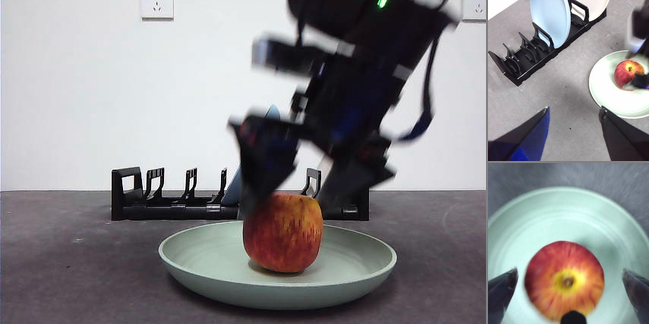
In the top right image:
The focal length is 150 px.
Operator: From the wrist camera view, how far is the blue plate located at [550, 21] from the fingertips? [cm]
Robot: 44.2 centimeters
